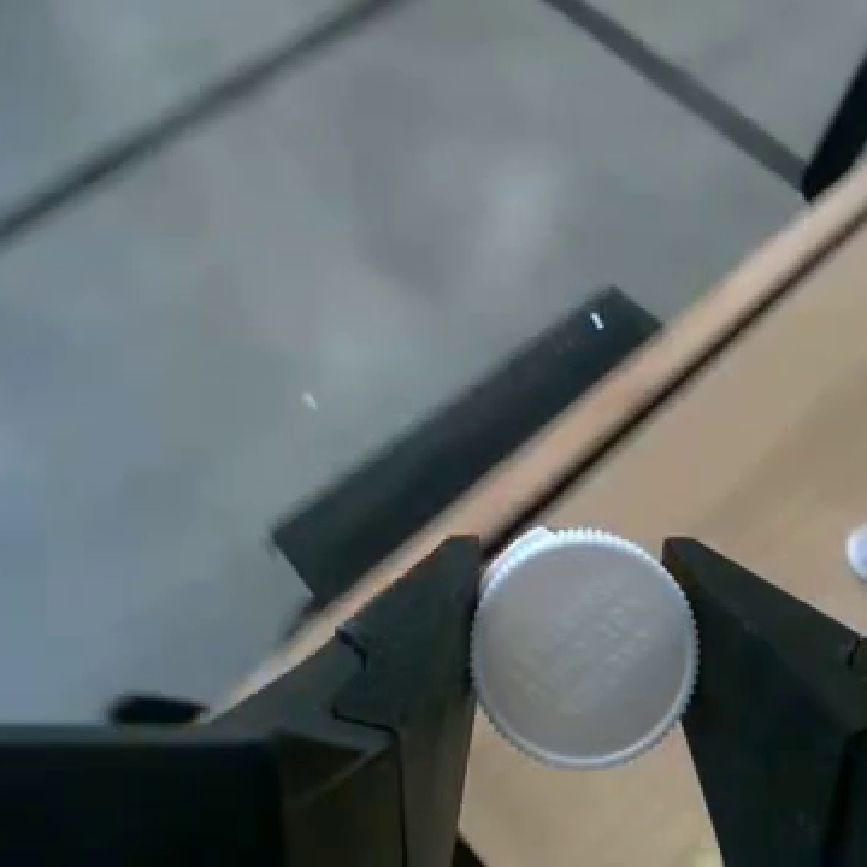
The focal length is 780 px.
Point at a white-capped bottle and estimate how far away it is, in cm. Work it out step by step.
Position in the image: (581, 649)
Endpoints: (584, 528), (584, 769)
Apparent size = 769 - 528 = 241 px
True size ≈ 2.7 cm
Depth = focal length · true size / apparent size = 780 · 2.7 / 241 = 8.7 cm
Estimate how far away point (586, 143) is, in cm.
155.5
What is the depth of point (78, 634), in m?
1.190
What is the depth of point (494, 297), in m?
1.411
